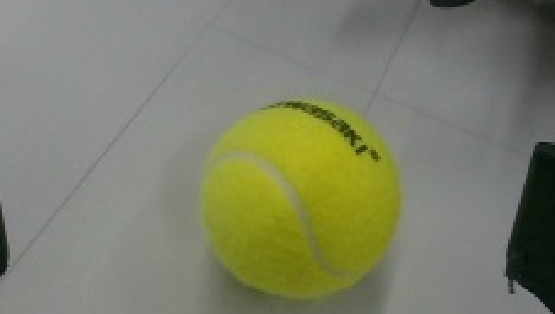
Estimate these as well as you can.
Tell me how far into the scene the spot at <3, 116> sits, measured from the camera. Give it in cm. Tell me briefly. The range from the camera to the spot at <3, 116> is 23 cm.
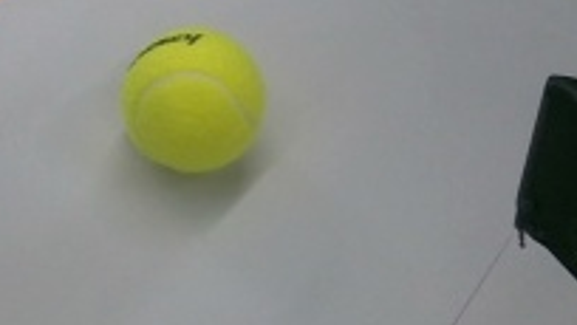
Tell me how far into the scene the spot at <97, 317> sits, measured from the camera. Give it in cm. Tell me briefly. The range from the camera to the spot at <97, 317> is 25 cm.
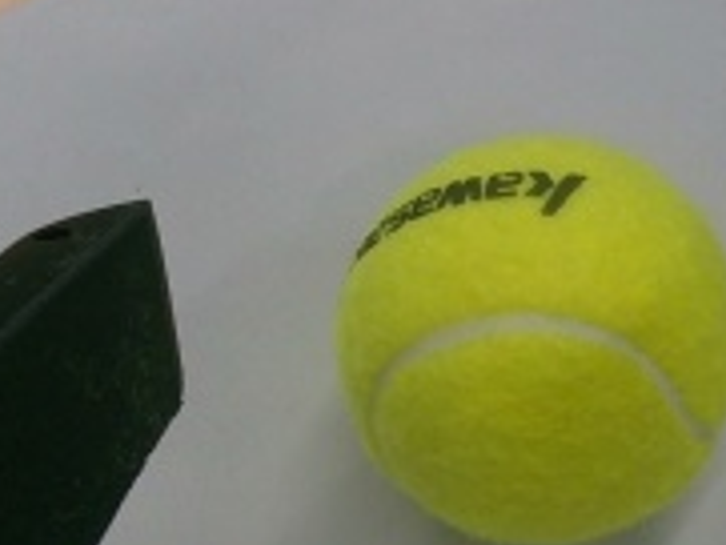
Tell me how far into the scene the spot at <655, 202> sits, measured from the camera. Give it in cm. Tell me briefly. The range from the camera to the spot at <655, 202> is 12 cm.
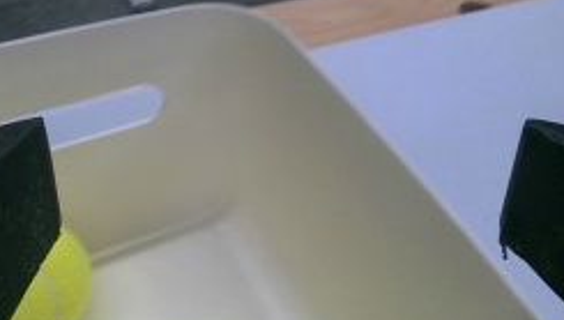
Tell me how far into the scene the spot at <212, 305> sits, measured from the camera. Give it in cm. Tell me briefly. The range from the camera to the spot at <212, 305> is 28 cm.
